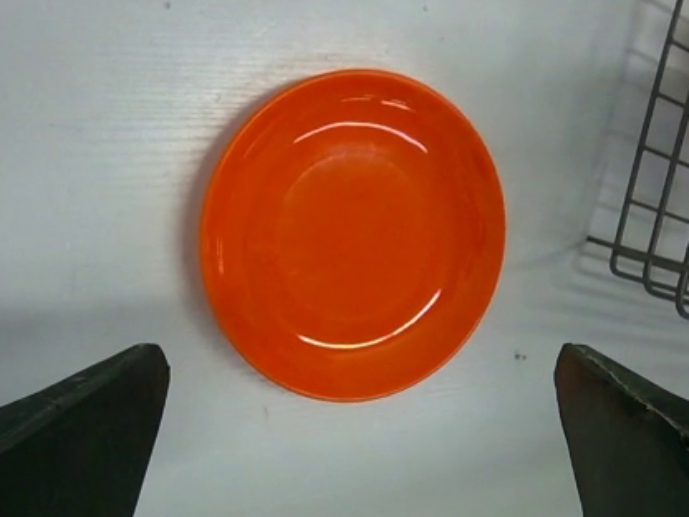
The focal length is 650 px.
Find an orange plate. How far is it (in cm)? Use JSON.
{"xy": [353, 224], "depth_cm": 29.6}
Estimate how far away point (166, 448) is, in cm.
27.8
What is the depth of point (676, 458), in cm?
8.9
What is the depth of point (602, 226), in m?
0.37
